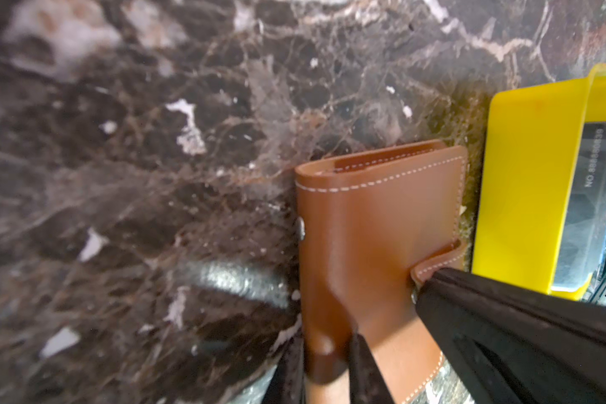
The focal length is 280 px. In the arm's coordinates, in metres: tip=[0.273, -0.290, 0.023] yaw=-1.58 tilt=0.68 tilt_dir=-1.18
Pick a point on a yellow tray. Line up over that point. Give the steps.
Yellow tray: at (531, 189)
Going straight down, the gripper lands at: (321, 352)
Error right in the picture ≈ 0.107 m
Error up in the picture ≈ 0.040 m
Picture right, in the arm's axes = (cos(yaw), sin(yaw)) = (cos(-1.58), sin(-1.58)) = (-0.009, -1.000)
Picture up, in the arm's axes = (-sin(yaw), cos(yaw)) = (1.000, -0.009)
Move = error right × picture right + error up × picture up = 0.107 × (-0.009, -1.000) + 0.040 × (1.000, -0.009) = (0.039, -0.107) m
Target = tip + move = (0.273, -0.290) + (0.039, -0.107) = (0.312, -0.397) m
Length of the move = √(0.039² + (-0.107)²) = 0.114 m
Lined up to begin with (within 0.02 m)? 0.114 ≥ 0.02, so no
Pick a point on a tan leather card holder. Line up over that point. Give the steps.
Tan leather card holder: at (379, 225)
Going straight down, the gripper lands at: (321, 352)
Error right in the picture ≈ 0.016 m
Error up in the picture ≈ 0.040 m
Picture right, in the arm's axes = (cos(yaw), sin(yaw)) = (cos(-1.58), sin(-1.58)) = (-0.009, -1.000)
Picture up, in the arm's axes = (-sin(yaw), cos(yaw)) = (1.000, -0.009)
Move = error right × picture right + error up × picture up = 0.016 × (-0.009, -1.000) + 0.040 × (1.000, -0.009) = (0.040, -0.016) m
Target = tip + move = (0.273, -0.290) + (0.040, -0.016) = (0.313, -0.306) m
Length of the move = √(0.040² + (-0.016)²) = 0.043 m
Lined up to begin with (within 0.02 m)? 0.043 ≥ 0.02, so no
